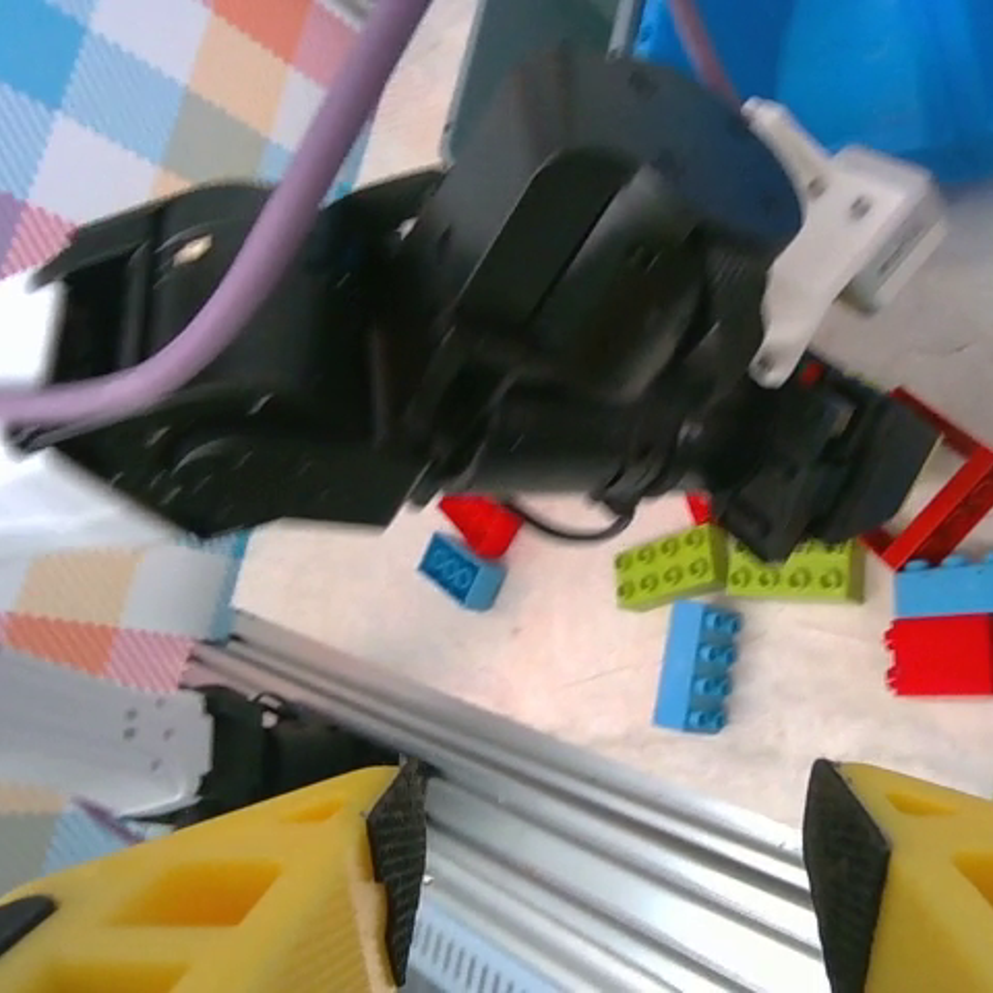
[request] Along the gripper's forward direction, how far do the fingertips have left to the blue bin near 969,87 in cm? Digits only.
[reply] 30.6
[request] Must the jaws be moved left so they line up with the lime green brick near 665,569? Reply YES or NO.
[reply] NO.
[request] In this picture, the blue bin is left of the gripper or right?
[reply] right
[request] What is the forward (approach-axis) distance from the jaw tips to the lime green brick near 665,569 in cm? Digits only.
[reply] 30.3
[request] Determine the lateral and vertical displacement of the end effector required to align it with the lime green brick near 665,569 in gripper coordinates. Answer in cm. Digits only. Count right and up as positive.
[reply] [3.2, -15.2]
